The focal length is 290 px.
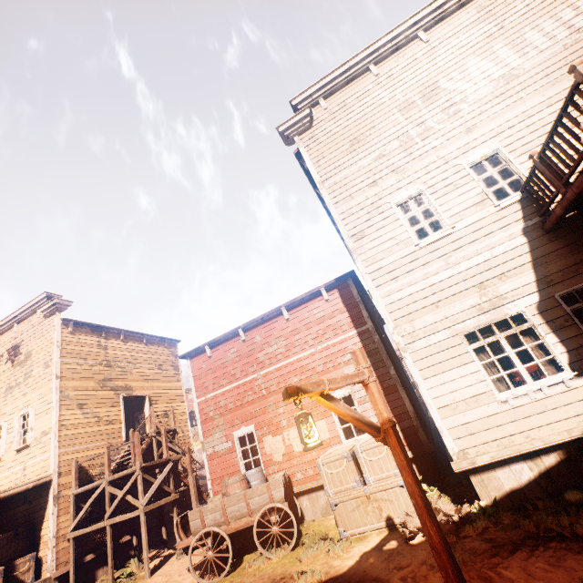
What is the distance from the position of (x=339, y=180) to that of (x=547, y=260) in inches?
223

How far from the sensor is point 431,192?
309 inches

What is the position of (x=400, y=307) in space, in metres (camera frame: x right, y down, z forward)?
(2.73, 0.40, 7.31)

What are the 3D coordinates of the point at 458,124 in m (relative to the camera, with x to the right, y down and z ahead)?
(4.64, -4.64, 8.09)

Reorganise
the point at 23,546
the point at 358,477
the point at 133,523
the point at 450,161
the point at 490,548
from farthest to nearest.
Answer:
the point at 133,523
the point at 23,546
the point at 450,161
the point at 358,477
the point at 490,548

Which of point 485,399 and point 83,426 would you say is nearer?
point 485,399

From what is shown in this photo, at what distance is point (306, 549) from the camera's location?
6992 millimetres

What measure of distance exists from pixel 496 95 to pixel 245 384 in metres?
12.3

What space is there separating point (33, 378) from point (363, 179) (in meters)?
17.2

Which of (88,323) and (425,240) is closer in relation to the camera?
(425,240)

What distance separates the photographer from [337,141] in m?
9.61

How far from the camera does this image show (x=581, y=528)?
4.29m

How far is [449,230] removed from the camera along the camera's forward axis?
24.0 ft

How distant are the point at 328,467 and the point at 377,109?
10752 mm

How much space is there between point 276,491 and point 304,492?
217cm

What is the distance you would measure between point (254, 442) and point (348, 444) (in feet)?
14.3

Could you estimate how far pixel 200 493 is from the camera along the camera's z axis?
42.6 feet

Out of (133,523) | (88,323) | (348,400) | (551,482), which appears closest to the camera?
(551,482)

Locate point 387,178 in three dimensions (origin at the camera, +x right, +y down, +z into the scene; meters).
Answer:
(2.80, -3.28, 8.50)

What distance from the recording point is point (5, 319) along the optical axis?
15.9 meters

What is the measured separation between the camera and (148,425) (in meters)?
16.1

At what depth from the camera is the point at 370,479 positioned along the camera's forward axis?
719 cm

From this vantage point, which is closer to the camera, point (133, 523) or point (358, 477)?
point (358, 477)
